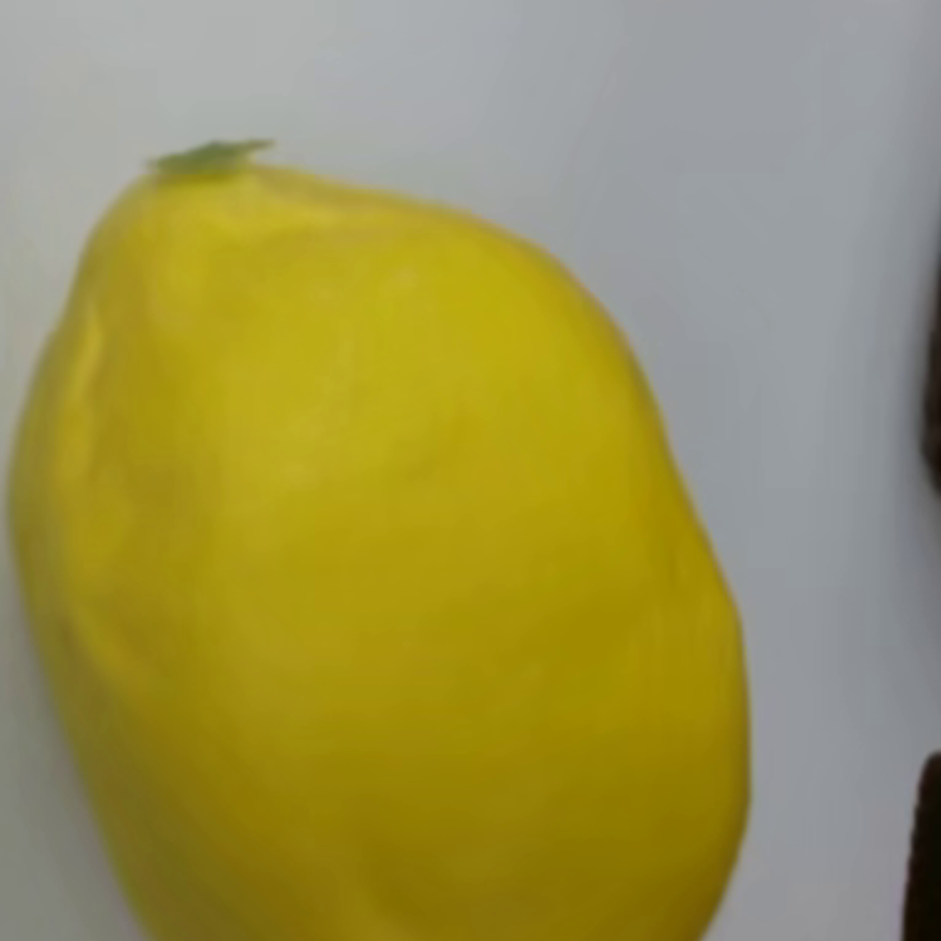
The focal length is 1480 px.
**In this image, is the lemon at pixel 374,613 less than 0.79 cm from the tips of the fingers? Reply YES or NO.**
NO

